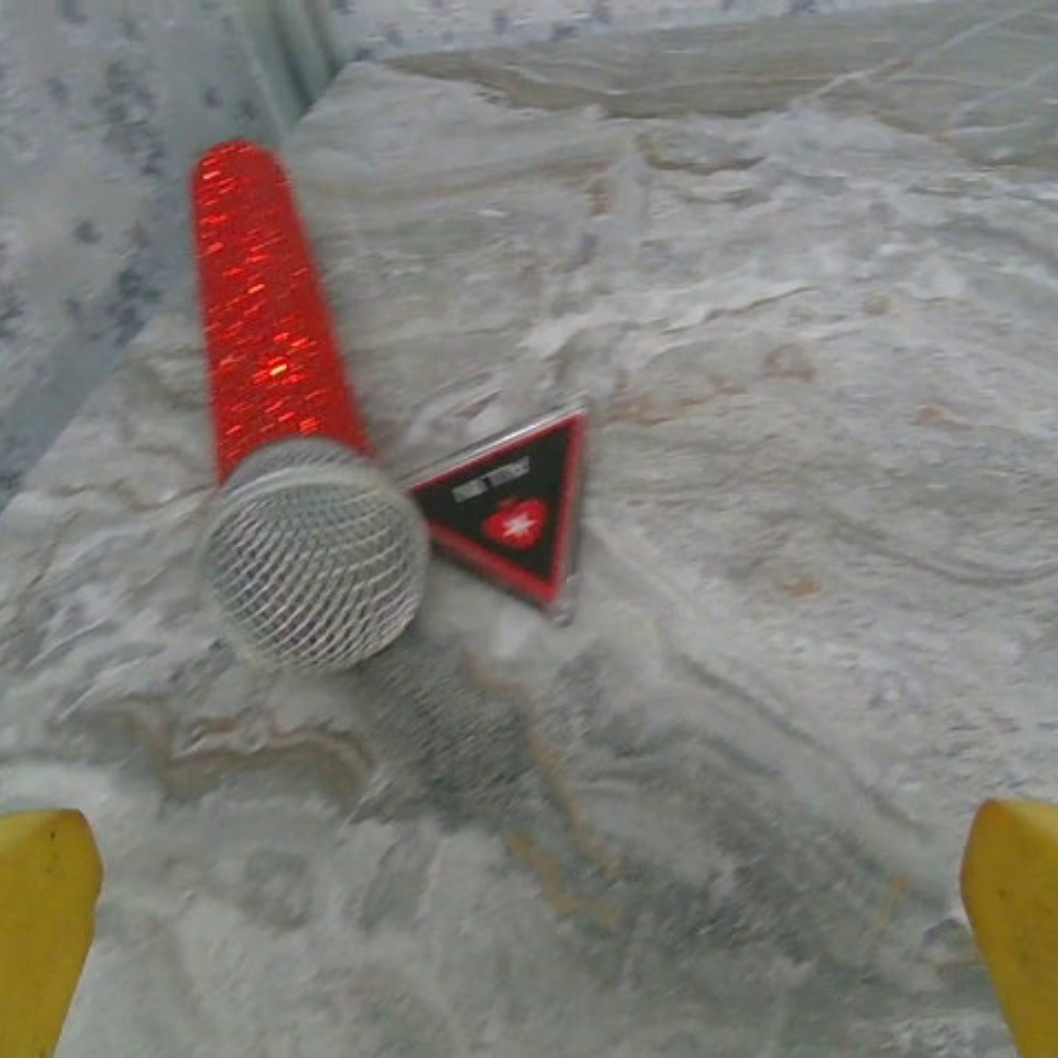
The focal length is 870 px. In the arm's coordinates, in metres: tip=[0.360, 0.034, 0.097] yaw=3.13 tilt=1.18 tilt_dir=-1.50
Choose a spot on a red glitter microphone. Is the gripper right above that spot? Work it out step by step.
Red glitter microphone: at (314, 552)
Going straight down, the gripper lands at: (608, 1024)
Error right in the picture ~ -0.055 m
Error up in the picture ~ 0.086 m
Picture right, in the arm's axes = (cos(yaw), sin(yaw)) = (cos(3.13), sin(3.13)) = (-1.000, 0.012)
Picture up, in the arm's axes = (-sin(yaw), cos(yaw)) = (-0.012, -1.000)
Move = error right * picture right + error up * picture up = -0.055 * (-1.000, 0.012) + 0.086 * (-0.012, -1.000) = (0.054, -0.087) m
Target = tip + move = (0.360, 0.034) + (0.054, -0.087) = (0.414, -0.053) m
Distance to move = sqrt(0.054**2 + (-0.087)**2) = 0.102 m
Lined up (within 0.02 m)? 0.102 >= 0.02, so no
